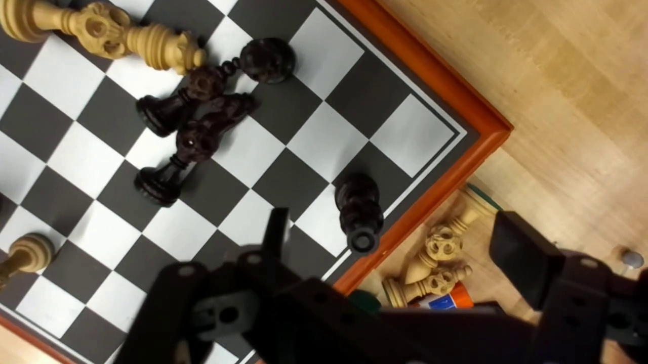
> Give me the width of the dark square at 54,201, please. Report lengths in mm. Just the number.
40
